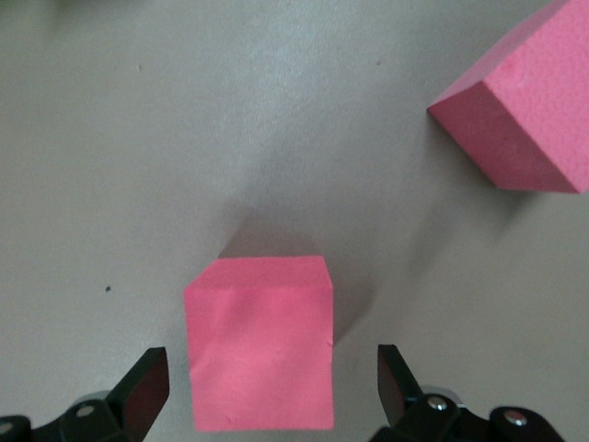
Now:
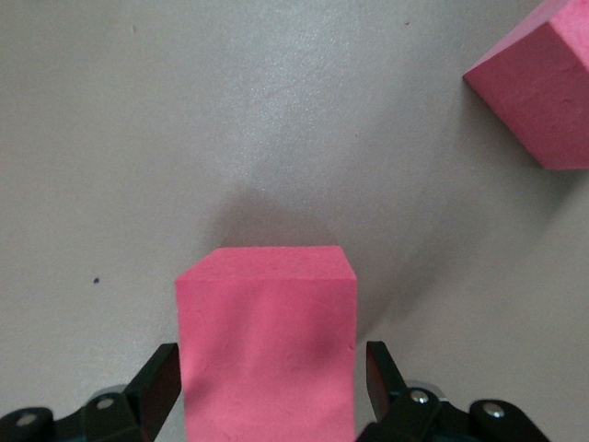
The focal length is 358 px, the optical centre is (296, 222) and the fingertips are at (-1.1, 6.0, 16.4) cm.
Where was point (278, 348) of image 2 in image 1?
[269, 345]
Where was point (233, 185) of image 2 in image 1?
[228, 204]
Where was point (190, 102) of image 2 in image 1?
[190, 132]
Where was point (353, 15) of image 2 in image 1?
[332, 56]
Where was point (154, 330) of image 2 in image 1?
[160, 331]
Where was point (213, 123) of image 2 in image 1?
[211, 150]
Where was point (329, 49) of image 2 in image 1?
[312, 85]
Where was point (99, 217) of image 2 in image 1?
[110, 233]
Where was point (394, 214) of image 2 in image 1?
[369, 227]
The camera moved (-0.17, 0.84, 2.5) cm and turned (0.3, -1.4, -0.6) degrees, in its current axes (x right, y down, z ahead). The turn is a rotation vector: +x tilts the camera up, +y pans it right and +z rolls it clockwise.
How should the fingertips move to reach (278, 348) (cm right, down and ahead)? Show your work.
Same point in image 1: (269, 345)
Lens distortion: small
Corrected for the turn = (269, 345) rotated by (-0.3, 1.4, 0.6) degrees = (276, 347)
Disparity in x = 276 - 278 = -2 px, too small to triangulate
Depth ≈ 11.6 cm
Right of the camera = (x - centre x) × depth / focal length = (278 - 296) × 11.6 / 358 = -0.6 cm
Down from the camera = (y - centre y) × depth / focal length = (348 - 222) × 11.6 / 358 = 4.1 cm
Offset = (right, down, depth) - fingertips = (-0.6, 4.1, 11.6) - (-1.1, 6.0, 16.4) = (0.5, -1.9, -4.8) cm
Between the fingers? no
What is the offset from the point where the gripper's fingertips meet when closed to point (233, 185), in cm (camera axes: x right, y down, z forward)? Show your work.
Same point in image 1: (228, 204)
Lens distortion: small
Corrected for the turn = (228, 204) rotated by (-0.3, 1.4, 0.6) degrees = (237, 205)
Disparity in y = 205 - 185 = 20 px
Pixels from centre = 205 - 222 = -17 px
Depth = (focal length × move down - pixels from centre × move ahead) / disparity = (358 × 0.84 - (-17) × 2.5) / 20 = (300.72 - (-42.5)) / 20 = 343.22 / 20 = 17.2 cm
Right of the camera = (x - centre x) × depth / focal length = (233 - 296) × 17.2 / 358 = -3.0 cm
Down from the camera = (y - centre y) × depth / focal length = (185 - 222) × 17.2 / 358 = -1.8 cm
Offset = (right, down, depth) - fingertips = (-3.0, -1.8, 17.2) - (-1.1, 6.0, 16.4) = (-1.9, -7.8, 0.8) cm
Between the fingers? no
